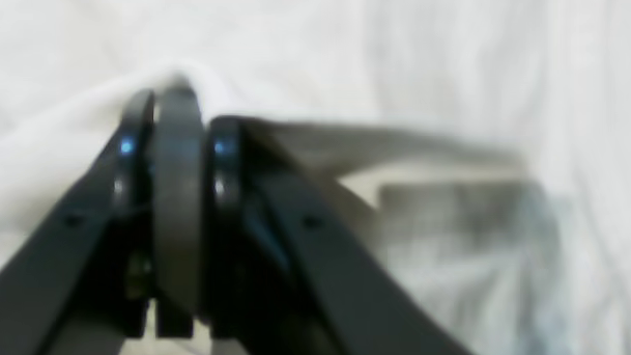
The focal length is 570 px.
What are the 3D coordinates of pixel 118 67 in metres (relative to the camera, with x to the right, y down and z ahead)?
(-0.065, -0.037, 0.180)

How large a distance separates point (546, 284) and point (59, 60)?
164 millimetres

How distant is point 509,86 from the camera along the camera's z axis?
6.39 inches

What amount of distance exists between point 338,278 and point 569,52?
0.112 m

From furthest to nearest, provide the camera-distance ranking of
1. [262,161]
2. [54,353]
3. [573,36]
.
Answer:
1. [573,36]
2. [262,161]
3. [54,353]

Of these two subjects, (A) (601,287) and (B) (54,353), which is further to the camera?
(A) (601,287)

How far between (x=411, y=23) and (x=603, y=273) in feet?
0.266

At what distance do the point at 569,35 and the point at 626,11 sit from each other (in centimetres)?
1.3

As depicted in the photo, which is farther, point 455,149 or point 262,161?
point 455,149

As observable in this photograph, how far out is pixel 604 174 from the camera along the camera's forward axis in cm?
16.2

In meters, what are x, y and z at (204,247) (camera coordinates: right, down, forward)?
(-0.018, 0.011, 0.092)

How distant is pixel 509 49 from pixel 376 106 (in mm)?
36

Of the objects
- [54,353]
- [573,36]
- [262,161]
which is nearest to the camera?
[54,353]

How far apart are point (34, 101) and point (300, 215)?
0.467 ft

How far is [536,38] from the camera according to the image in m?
0.161

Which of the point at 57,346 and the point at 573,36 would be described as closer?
the point at 57,346

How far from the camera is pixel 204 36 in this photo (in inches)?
6.88

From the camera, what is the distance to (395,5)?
16.5 cm

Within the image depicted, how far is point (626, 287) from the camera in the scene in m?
0.163

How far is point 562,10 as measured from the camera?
159mm

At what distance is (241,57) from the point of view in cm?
17.3

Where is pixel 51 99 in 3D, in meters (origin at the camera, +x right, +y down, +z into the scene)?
(-0.092, -0.028, 0.186)

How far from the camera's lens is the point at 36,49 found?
0.185 metres
